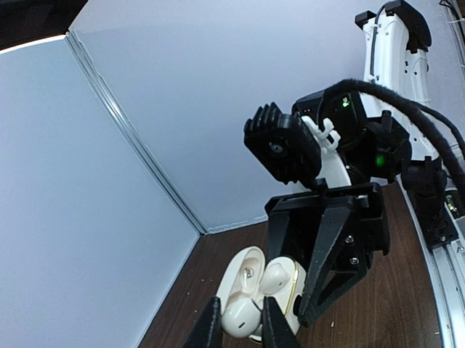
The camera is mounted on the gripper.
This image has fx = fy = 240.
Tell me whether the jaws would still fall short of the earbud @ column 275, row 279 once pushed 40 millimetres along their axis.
No.
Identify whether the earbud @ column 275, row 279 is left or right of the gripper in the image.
Hmm, right.
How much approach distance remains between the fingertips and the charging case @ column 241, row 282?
Still 2.7 centimetres.
